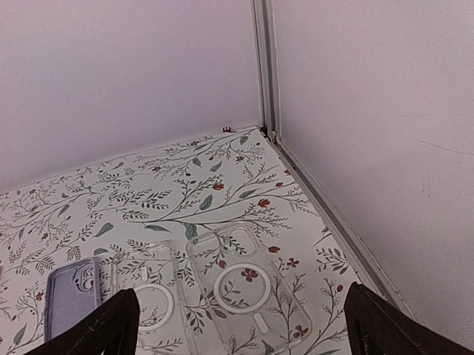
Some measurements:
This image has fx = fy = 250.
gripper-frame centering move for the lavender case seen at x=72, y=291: 7.5 in left and 5.1 in down
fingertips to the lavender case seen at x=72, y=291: 9.7 in
